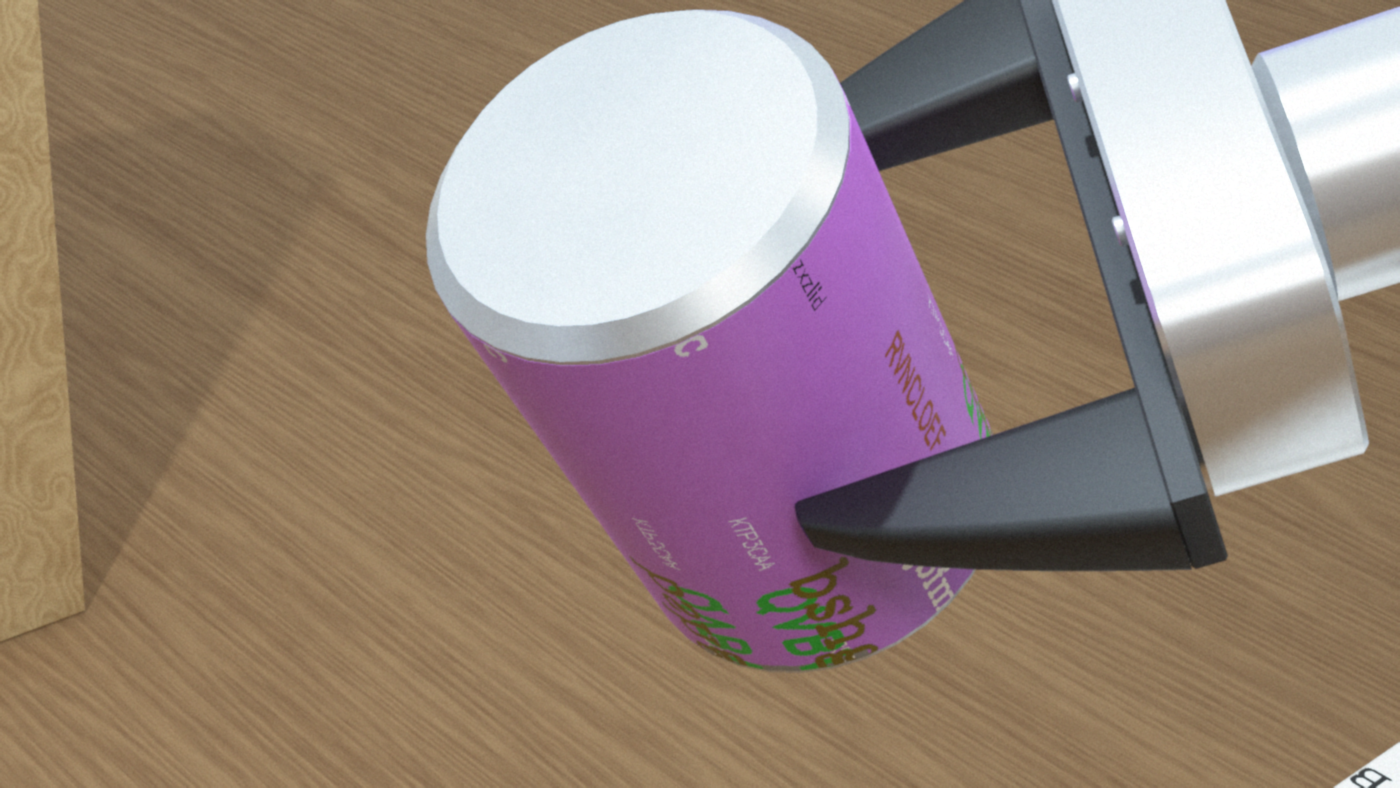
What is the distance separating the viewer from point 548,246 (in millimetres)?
355

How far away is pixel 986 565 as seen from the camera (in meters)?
0.361

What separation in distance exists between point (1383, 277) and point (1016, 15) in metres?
0.087

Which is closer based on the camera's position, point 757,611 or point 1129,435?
point 1129,435

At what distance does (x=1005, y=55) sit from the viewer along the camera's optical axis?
41.1cm

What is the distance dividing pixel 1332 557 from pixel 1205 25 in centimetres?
208.5

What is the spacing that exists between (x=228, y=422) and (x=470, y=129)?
2.141 m

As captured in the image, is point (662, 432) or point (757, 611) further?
point (757, 611)

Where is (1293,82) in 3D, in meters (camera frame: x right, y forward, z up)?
(0.097, 0.365, 0.051)

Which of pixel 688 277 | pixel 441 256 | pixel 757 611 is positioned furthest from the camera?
pixel 757 611

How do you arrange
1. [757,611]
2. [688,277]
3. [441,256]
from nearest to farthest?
1. [688,277]
2. [441,256]
3. [757,611]

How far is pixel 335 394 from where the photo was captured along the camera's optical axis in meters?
2.535

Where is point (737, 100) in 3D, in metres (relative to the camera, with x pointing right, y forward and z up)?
(0.006, 0.360, 0.047)

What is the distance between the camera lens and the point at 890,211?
372 millimetres

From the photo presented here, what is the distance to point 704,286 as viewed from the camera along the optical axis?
13.35 inches

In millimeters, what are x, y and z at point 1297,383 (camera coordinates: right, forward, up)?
(94, 350, 2)

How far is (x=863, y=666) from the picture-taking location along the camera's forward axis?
2125 millimetres

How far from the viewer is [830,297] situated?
352 mm

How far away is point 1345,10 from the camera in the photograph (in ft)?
13.387

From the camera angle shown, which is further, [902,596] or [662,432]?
[902,596]

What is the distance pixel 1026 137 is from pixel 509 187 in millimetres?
3100

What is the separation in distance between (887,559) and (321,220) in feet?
8.719

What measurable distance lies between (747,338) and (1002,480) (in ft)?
0.161
